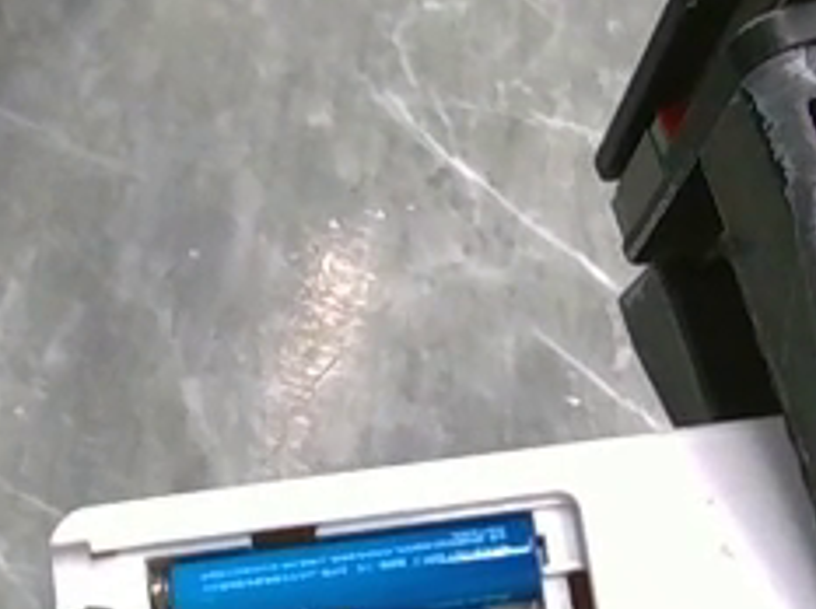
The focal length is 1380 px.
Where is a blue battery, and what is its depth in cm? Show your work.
Position in the image: (453, 565)
Endpoints: (155, 604), (537, 556)
Apparent span = sqrt((537 - 155)**2 + (604 - 556)**2) = 385 px
Real span ~ 4.4 cm
Distance from the camera = focal length * real span / apparent span = 1380 * 4.4 / 385 = 15.8 cm
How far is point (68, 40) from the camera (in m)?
0.41
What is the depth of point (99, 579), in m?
0.16
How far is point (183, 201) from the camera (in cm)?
40.3
